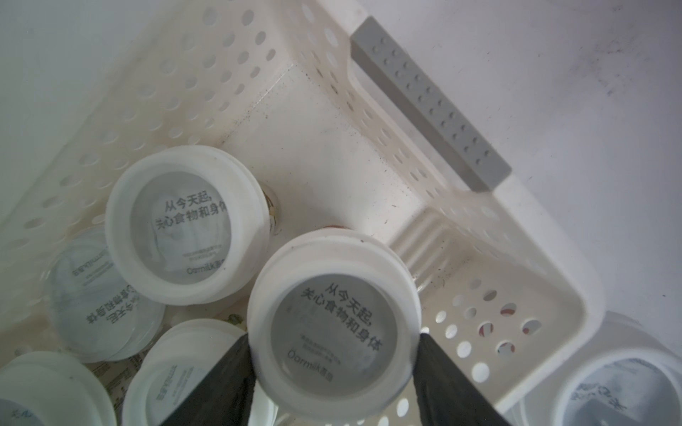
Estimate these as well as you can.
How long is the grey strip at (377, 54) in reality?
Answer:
3.1 inches.
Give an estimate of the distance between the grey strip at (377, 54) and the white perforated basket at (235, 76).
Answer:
3.8 inches.
